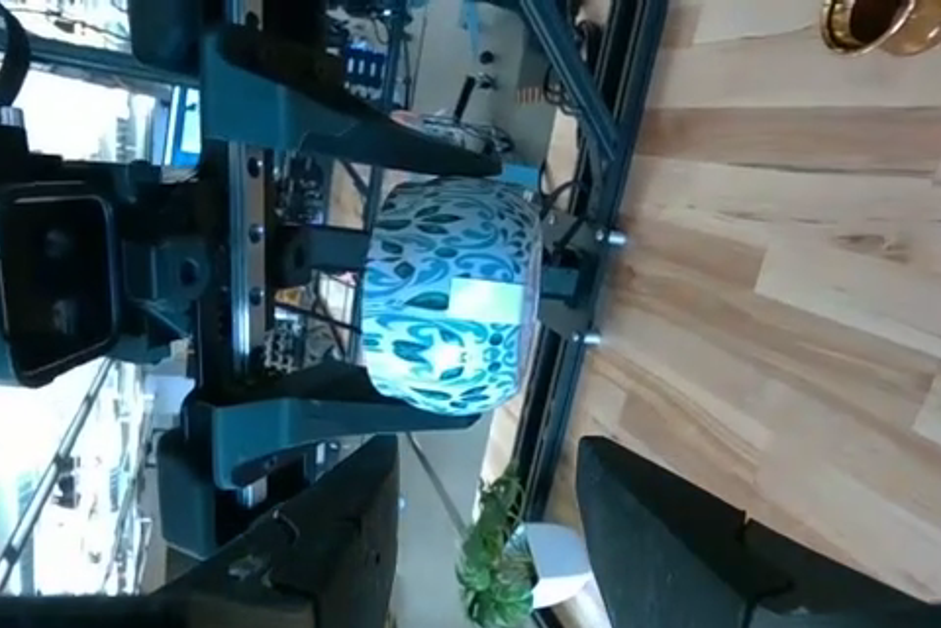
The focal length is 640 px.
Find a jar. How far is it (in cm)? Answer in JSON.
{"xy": [444, 285], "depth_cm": 14.3}
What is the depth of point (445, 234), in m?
0.145
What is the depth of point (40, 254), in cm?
15.7
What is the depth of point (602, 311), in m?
0.677
